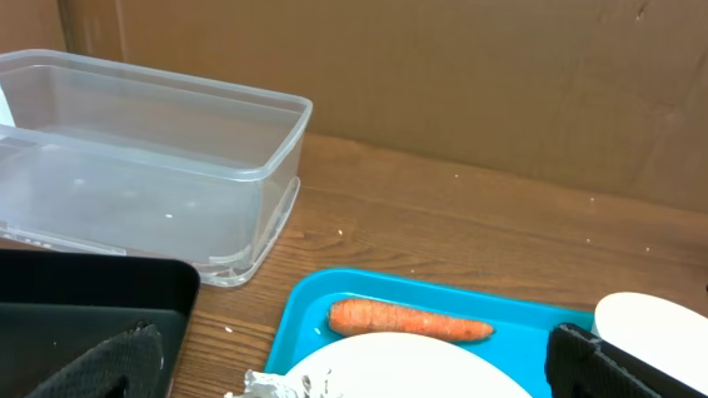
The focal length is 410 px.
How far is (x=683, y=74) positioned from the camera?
513 mm

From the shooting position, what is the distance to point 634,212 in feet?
1.835

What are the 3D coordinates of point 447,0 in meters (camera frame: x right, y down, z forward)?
(0.117, -0.250, 0.506)

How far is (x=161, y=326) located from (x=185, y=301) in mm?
22

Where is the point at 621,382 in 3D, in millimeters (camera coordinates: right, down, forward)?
(46, 32, 70)

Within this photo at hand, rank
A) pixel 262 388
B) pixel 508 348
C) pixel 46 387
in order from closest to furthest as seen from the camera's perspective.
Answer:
1. pixel 46 387
2. pixel 262 388
3. pixel 508 348

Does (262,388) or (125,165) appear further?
(125,165)

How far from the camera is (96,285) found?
28.0cm

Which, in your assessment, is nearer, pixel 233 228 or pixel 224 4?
pixel 233 228

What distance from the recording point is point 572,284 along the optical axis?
0.399 metres

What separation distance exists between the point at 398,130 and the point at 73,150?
42.0cm

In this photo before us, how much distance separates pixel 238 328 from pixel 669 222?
0.580 meters

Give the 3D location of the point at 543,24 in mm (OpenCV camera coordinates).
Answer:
(239, -220, 505)

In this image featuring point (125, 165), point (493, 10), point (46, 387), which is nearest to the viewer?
point (46, 387)

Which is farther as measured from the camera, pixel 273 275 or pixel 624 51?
pixel 624 51

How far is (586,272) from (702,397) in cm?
40.6

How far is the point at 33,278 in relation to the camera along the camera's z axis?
27.2cm

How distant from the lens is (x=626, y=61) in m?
0.514

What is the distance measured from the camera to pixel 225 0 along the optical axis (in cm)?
54.0

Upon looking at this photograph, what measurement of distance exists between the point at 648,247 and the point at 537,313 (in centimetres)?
24.8

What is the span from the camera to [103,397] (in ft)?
0.246

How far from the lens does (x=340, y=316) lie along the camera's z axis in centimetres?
28.7

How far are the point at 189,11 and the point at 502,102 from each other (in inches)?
17.67
